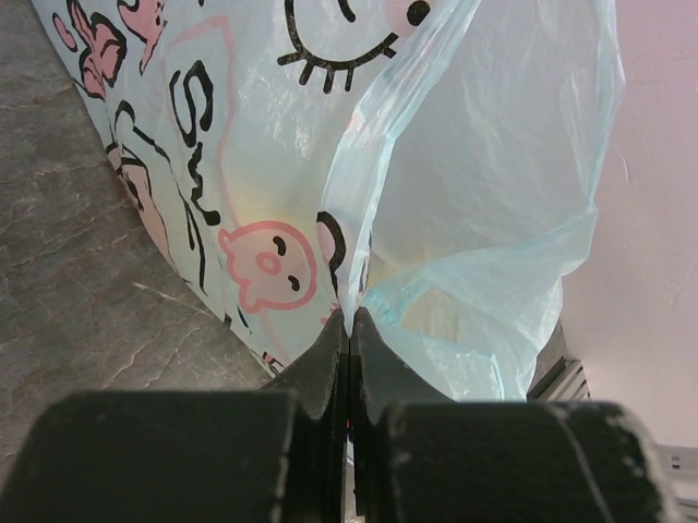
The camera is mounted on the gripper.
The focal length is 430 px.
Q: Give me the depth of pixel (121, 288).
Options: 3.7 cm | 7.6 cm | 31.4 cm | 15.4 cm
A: 31.4 cm
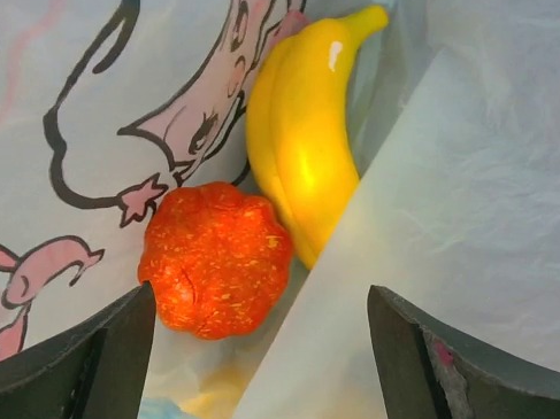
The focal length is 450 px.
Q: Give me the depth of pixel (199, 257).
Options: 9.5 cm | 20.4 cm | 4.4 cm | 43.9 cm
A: 20.4 cm
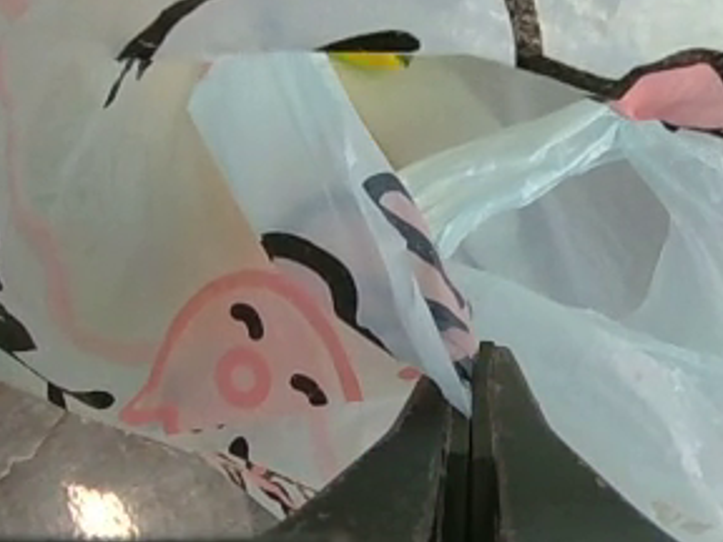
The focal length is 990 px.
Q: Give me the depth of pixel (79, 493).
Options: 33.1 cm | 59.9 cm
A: 33.1 cm
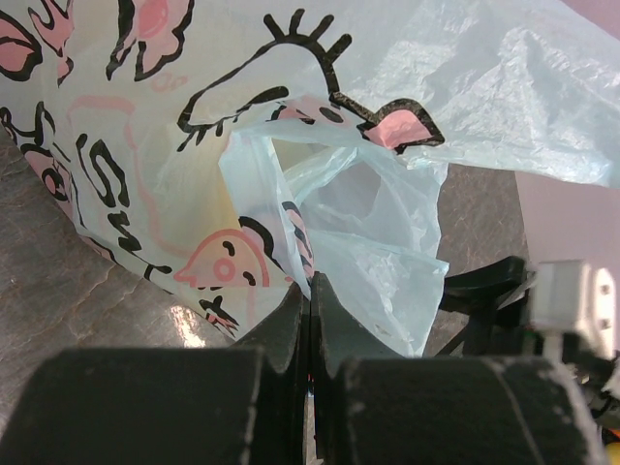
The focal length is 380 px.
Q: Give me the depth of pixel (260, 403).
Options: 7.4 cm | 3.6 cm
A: 3.6 cm
